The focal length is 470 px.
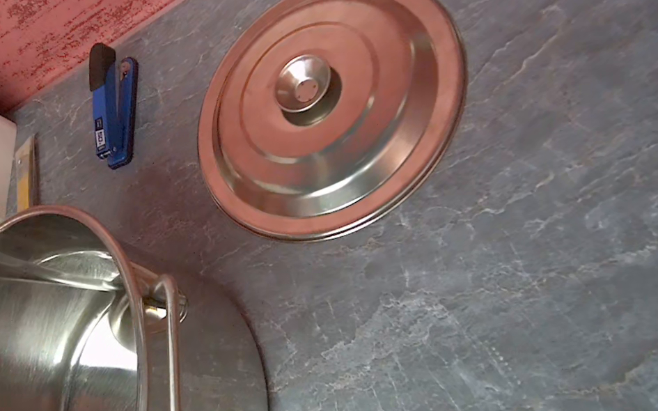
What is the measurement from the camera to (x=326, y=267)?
0.41 metres

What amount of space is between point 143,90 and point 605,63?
464 millimetres

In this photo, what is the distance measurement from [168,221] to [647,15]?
422mm

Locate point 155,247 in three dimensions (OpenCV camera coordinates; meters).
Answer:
(-0.187, 0.043, 0.480)

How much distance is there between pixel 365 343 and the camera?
1.250ft

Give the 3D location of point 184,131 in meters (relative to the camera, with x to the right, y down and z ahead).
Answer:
(-0.168, -0.081, 0.519)

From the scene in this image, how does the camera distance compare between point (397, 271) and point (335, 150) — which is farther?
point (335, 150)

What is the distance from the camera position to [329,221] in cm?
41.7

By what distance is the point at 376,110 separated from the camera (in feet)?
1.39

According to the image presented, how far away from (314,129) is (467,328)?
19.1 centimetres

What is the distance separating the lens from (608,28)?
0.39 meters

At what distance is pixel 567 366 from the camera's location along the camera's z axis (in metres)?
0.34

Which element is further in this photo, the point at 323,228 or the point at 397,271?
the point at 323,228

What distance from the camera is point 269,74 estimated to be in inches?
18.75

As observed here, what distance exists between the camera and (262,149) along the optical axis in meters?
0.45

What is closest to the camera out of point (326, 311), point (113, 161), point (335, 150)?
point (326, 311)

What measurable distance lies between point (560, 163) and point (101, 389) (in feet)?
1.43

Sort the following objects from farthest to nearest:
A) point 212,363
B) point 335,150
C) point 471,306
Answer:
1. point 335,150
2. point 471,306
3. point 212,363

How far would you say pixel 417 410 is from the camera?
356 mm

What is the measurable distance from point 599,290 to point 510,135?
11.3cm

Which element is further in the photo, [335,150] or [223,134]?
[223,134]

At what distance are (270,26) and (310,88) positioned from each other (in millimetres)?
120

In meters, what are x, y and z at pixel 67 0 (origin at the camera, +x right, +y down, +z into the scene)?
(-0.364, -0.270, 0.578)
